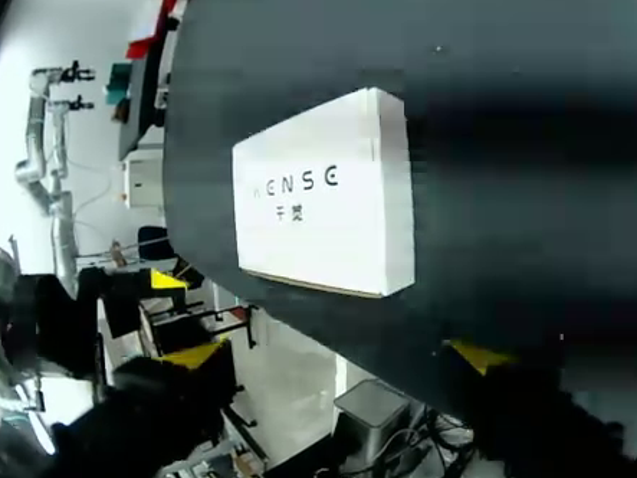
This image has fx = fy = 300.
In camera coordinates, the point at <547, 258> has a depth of 15 cm.
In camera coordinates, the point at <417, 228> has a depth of 22 cm.
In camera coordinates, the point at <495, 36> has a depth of 15 cm.
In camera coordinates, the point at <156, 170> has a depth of 255 cm.
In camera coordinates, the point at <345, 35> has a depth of 24 cm.
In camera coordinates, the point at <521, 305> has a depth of 16 cm.
